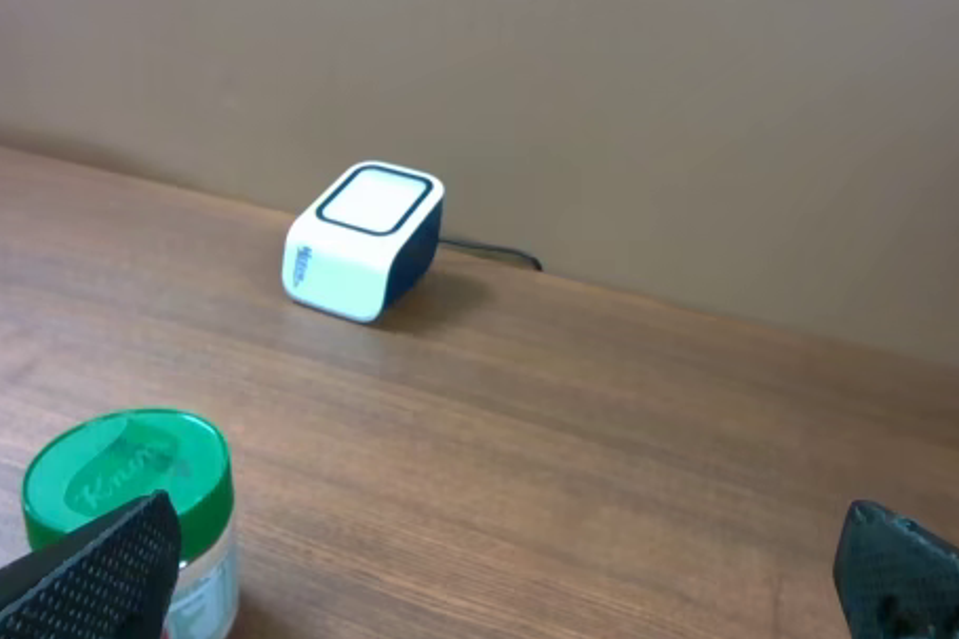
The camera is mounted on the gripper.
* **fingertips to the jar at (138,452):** 204 mm
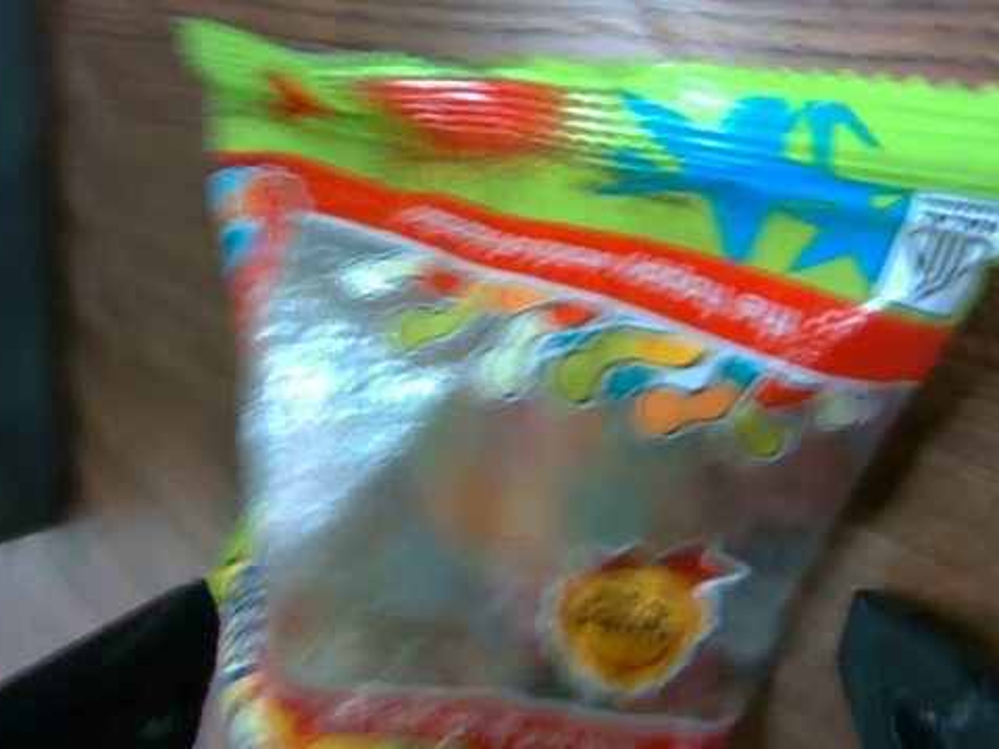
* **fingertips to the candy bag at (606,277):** 49 mm
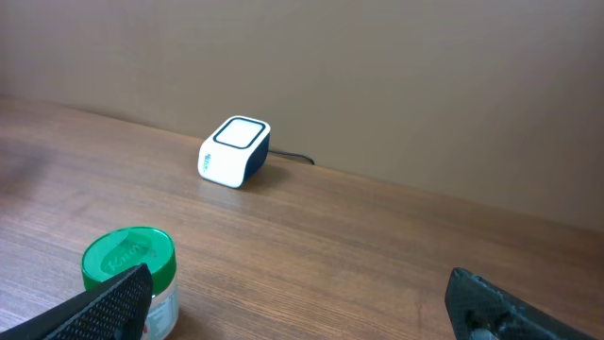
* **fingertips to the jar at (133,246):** 204 mm
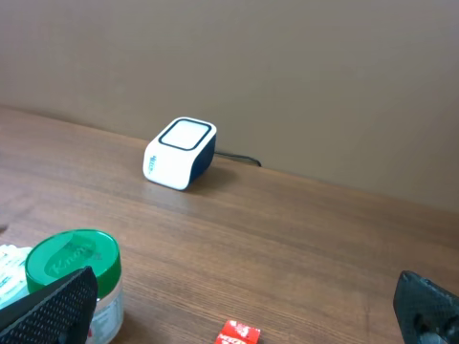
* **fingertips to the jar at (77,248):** 204 mm
